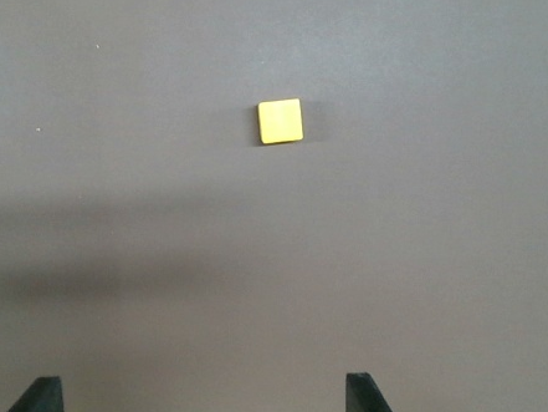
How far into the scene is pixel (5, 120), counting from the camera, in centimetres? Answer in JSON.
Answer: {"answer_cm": 62.0}
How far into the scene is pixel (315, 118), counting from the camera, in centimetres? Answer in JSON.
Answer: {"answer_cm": 64.3}
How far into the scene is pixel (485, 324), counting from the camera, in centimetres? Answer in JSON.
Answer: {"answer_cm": 70.9}
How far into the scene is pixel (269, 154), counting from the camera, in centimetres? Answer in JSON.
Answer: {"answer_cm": 64.8}
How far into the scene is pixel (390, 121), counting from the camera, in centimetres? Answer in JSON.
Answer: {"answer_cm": 64.9}
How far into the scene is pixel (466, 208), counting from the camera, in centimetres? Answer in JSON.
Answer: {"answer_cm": 67.6}
